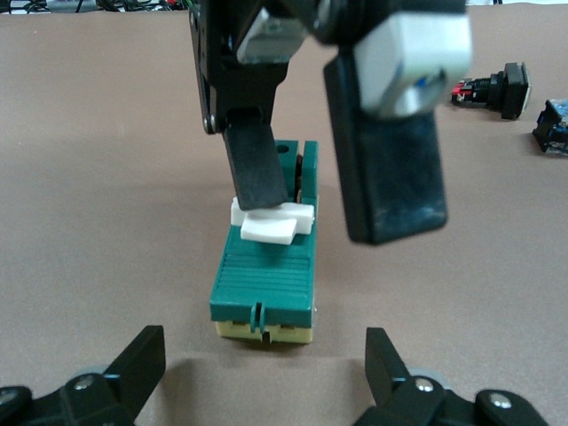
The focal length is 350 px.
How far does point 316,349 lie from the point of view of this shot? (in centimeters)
15.4
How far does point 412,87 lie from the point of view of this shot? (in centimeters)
7.6
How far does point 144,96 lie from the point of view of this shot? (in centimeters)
35.9
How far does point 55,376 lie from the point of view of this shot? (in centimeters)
14.8
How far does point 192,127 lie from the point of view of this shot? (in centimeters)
30.7
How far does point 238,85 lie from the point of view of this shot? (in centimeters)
13.7
